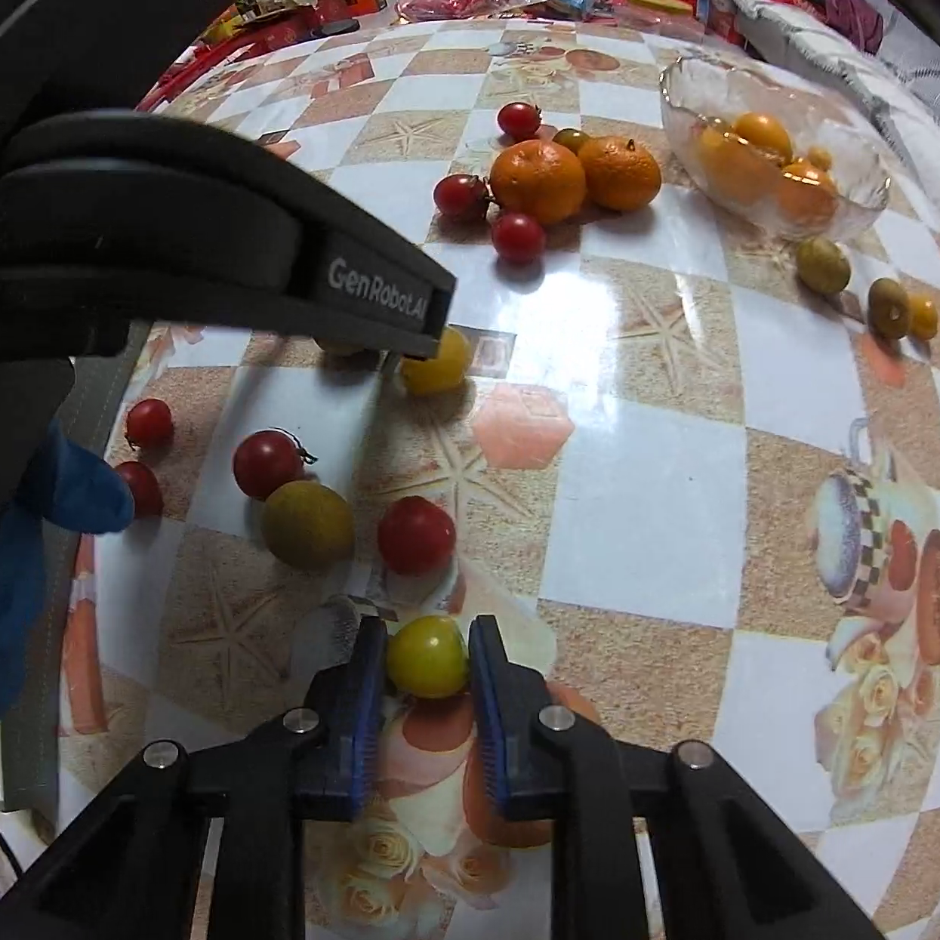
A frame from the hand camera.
Could you tell me the width of the tan round fruit at column 308, row 519? approx. 2.6 centimetres
From the yellow-green tomato at column 426, row 655, how far is the tan round fruit at column 308, row 519? approx. 4.7 centimetres
I'm about to grab the red tomato at column 417, row 536. How wide is it? approx. 2.1 centimetres
Camera distance of the red tomato at column 417, row 536? approx. 12.1 centimetres
